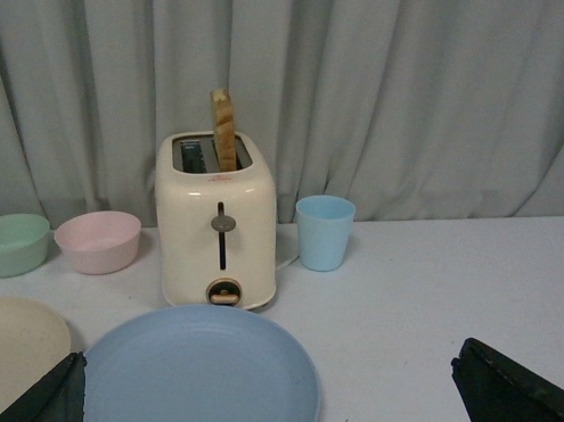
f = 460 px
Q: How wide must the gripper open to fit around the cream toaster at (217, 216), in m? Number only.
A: 0.127
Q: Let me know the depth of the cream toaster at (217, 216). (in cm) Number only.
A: 45.7
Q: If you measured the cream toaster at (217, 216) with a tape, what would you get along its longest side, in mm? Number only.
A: 187
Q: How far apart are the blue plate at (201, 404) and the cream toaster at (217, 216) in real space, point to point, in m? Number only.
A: 0.181
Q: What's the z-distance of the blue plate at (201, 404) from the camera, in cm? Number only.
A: 41.7
